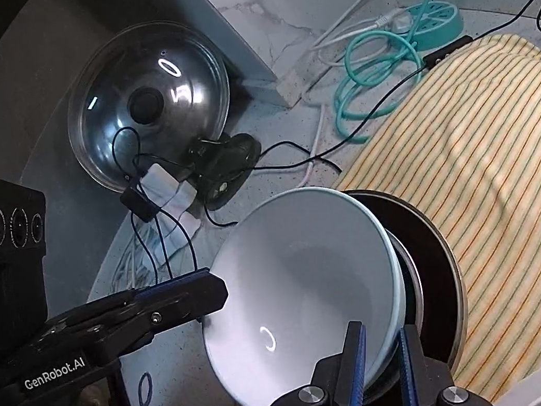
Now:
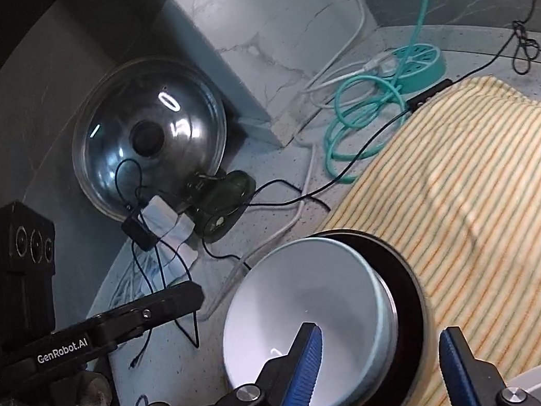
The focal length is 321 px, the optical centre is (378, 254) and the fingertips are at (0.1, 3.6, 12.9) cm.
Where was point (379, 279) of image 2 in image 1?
[397, 245]
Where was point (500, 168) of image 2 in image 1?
[528, 129]
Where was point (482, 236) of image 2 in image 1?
[511, 201]
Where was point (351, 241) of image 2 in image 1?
[368, 204]
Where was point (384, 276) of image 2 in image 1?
[404, 241]
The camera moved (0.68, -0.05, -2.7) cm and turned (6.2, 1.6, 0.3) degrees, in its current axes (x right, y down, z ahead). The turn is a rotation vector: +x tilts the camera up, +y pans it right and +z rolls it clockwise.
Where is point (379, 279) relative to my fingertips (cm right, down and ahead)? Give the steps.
Match in image 1: (397, 245)
Lens distortion: small
With the camera's turn undone = (397, 245) rotated by (-6.2, -1.6, -0.3) degrees = (388, 280)
Parallax in x = 388 - 379 = 9 px, too small to triangulate
Depth ≈ 16.9 cm
Right of the camera = (x - centre x) * depth / focal length = (379 - 378) * 16.9 / 321 = 0.1 cm
Down from the camera = (y - centre y) * depth / focal length = (279 - 254) * 16.9 / 321 = 1.3 cm
From the fingertips = (right, down, depth) - fingertips = (0.1, 1.3, 16.9) - (0.1, 3.6, 12.9) = (0.0, -2.3, 4.0) cm
Would the fingertips close on that exact spot? no
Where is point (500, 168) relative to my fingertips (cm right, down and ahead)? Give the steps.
Match in image 1: (528, 129)
Lens distortion: too large to triangulate
Depth ≈ 27.1 cm
Right of the camera ≈ 11.1 cm
Down from the camera ≈ -7.9 cm
From the fingertips = (right, down, depth) - fingertips = (11.1, -7.9, 27.1) - (0.1, 3.6, 12.9) = (11.0, -11.5, 14.2) cm
Would the fingertips close on that exact spot? no
